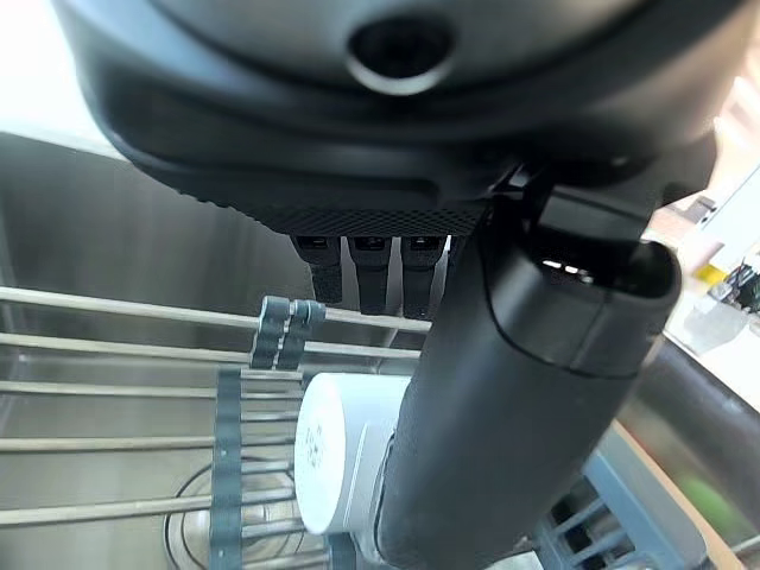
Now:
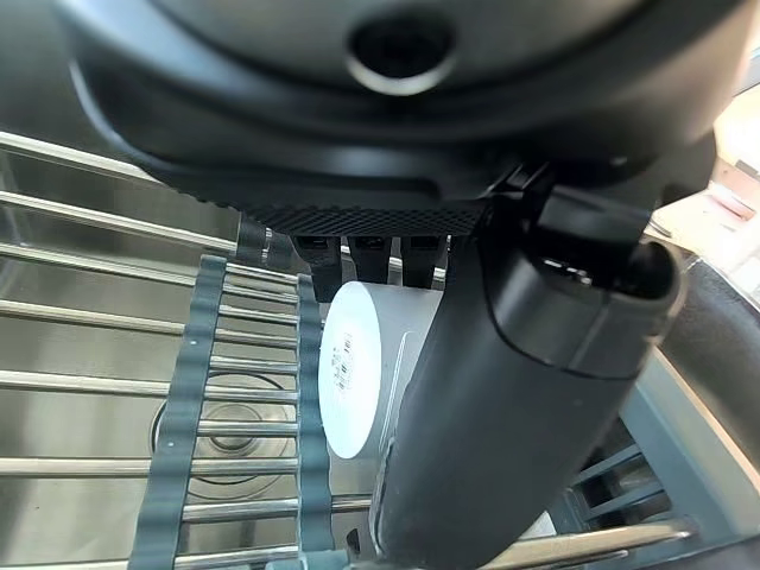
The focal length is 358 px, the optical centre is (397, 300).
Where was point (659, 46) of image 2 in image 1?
on the gripper
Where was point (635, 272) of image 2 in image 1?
on the gripper
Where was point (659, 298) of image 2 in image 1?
on the gripper
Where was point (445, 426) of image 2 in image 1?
on the gripper
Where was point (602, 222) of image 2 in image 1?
on the gripper
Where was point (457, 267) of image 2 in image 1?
on the gripper
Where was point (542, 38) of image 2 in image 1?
on the gripper
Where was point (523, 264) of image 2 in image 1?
on the gripper
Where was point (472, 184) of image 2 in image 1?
on the gripper
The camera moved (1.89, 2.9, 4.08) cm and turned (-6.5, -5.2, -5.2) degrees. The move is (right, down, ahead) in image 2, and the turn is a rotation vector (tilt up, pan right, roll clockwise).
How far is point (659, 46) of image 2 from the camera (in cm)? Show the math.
Match in image 1: it moves with the camera, so can't triangulate
Depth ≈ 3.9 cm
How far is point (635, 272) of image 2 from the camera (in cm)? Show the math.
Match in image 1: it moves with the camera, so can't triangulate
Depth ≈ 5.3 cm
